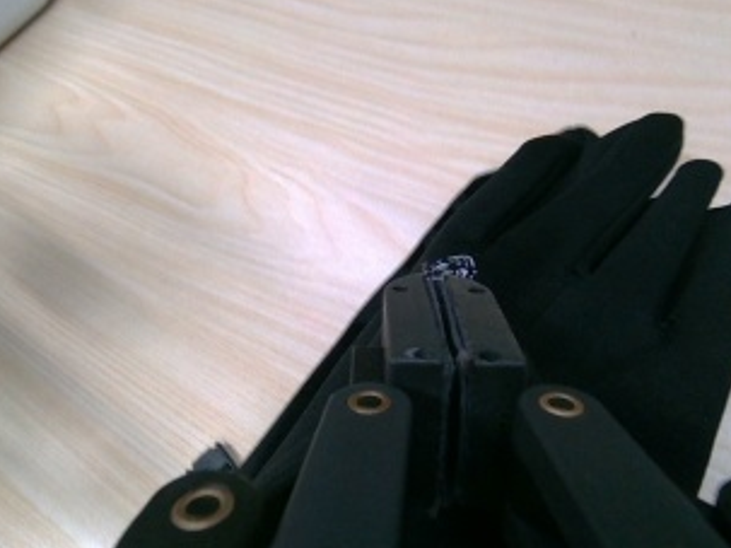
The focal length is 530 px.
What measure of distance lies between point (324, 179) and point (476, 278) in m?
0.08

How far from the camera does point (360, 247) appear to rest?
20.5cm

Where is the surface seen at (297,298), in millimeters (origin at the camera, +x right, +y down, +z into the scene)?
(-25, 9, 200)

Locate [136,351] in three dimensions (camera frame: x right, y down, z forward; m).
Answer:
(-0.088, 0.030, 0.204)

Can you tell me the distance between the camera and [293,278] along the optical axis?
20.5 centimetres

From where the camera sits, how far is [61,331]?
217 mm

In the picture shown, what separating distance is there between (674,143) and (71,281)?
0.25 m

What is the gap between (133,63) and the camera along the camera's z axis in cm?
29.9

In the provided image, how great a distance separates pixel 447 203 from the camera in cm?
20.6

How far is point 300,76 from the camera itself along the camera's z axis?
261 millimetres

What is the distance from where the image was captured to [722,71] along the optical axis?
0.21 metres

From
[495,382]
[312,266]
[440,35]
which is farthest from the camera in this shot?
[440,35]

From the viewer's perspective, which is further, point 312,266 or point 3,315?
point 3,315

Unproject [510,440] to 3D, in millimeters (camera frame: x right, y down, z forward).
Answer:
(21, 24, 74)

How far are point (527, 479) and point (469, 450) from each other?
1.2 cm

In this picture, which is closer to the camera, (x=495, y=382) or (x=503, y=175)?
(x=495, y=382)

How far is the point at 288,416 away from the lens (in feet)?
0.58

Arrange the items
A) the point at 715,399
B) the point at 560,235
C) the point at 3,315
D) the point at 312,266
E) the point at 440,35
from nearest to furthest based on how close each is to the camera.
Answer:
the point at 715,399 < the point at 560,235 < the point at 312,266 < the point at 3,315 < the point at 440,35

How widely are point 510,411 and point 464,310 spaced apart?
21 millimetres

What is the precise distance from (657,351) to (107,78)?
30.3 cm

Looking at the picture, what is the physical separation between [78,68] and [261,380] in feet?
0.78

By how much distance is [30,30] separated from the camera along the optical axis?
0.34 meters
